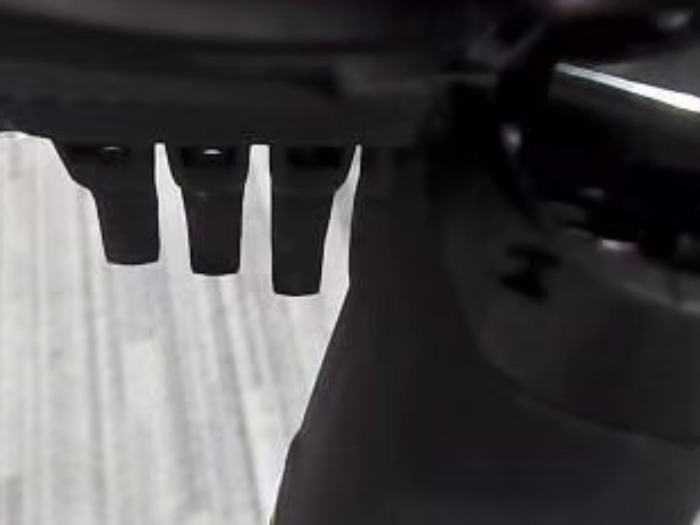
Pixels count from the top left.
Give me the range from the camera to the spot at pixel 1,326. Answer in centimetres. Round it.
66cm

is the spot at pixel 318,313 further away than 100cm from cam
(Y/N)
N

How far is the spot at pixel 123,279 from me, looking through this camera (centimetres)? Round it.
71cm

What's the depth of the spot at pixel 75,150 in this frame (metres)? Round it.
0.10m

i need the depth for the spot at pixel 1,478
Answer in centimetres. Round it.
58cm

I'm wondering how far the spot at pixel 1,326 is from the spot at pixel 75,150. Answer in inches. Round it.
26in

